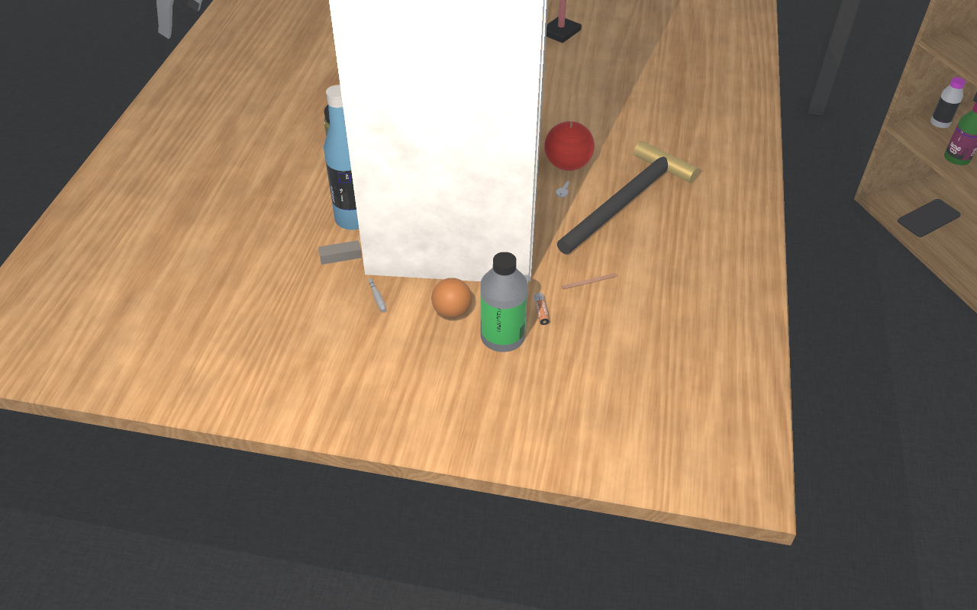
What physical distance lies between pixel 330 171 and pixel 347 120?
0.669 feet

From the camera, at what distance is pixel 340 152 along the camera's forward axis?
1.310m

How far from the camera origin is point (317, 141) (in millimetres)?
1568

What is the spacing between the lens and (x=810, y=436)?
1.901 meters

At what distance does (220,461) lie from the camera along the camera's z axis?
1.851 meters

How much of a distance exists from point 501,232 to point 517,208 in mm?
50

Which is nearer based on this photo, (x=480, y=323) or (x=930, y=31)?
(x=480, y=323)

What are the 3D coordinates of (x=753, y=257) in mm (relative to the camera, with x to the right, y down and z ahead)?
(398, -72, 1379)

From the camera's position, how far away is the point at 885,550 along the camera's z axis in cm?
172.5

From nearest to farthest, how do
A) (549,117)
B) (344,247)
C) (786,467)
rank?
(786,467), (344,247), (549,117)

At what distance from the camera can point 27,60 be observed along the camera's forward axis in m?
2.848

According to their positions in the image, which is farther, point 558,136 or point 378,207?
point 558,136

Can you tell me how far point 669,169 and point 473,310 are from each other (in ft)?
1.439

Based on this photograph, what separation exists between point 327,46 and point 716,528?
1.181m

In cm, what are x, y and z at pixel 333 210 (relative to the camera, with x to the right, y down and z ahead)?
(-23.7, -14.6, 140.8)

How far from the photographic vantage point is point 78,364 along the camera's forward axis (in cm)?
123.1

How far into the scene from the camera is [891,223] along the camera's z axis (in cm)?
233.4
